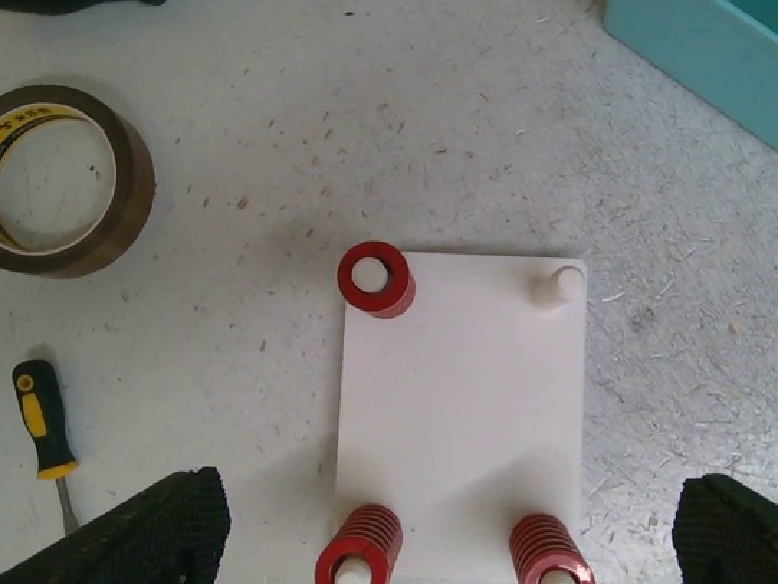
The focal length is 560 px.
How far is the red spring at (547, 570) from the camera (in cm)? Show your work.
Physical size ~ 2.7 cm
Edge pixels: (518, 578), (584, 562)
Size in pixels = sqrt((584 - 518)**2 + (578 - 562)**2) = 68 px
Depth = focal length * physical size / size in pixels = 560 * 2.7 / 68 = 22.2 cm
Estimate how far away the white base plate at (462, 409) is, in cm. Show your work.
Physical size ~ 15.9 cm
Edge pixels: (453, 578), (467, 257)
Size in pixels = sqrt((467 - 453)**2 + (578 - 257)**2) = 321 px
Depth = focal length * physical size / size in pixels = 560 * 15.9 / 321 = 27.7 cm
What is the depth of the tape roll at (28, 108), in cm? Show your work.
Physical size ~ 9.9 cm
Edge pixels: (69, 88), (69, 276)
Size in pixels = 276 - 88 = 188 px
Depth = focal length * physical size / size in pixels = 560 * 9.9 / 188 = 29.5 cm
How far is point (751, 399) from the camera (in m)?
0.288
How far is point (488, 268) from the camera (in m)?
0.282
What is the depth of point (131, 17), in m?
0.314
